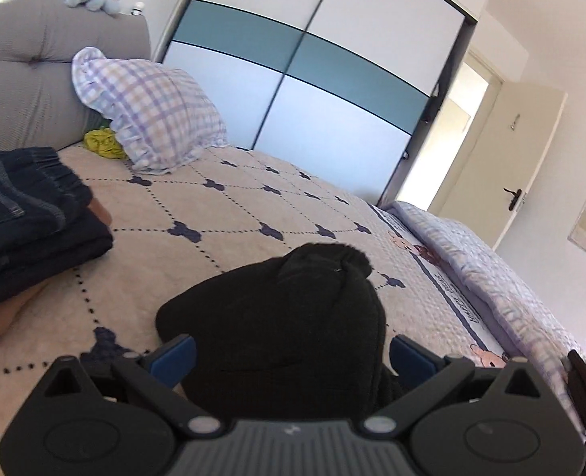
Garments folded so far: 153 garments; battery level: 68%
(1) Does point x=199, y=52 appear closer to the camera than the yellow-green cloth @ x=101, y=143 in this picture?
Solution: no
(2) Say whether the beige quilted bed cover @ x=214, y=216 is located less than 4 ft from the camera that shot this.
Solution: yes
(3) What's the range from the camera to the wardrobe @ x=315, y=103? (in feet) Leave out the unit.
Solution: 5.3
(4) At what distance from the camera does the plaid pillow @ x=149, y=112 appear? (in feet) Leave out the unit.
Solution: 2.0
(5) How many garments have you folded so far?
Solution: 153 garments
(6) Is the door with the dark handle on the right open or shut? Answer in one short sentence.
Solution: The door is open.
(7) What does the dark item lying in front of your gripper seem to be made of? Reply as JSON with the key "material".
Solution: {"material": "fabric"}
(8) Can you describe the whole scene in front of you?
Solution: You are looking across a bed in a bedroom, with a pale patterned cover and dark fabric items lying on it. A checked pillow rests near the grey padded headboard, with a yellow-green cloth beside it. Behind the bed are a large white and blue-grey wardrobe and a pale door.
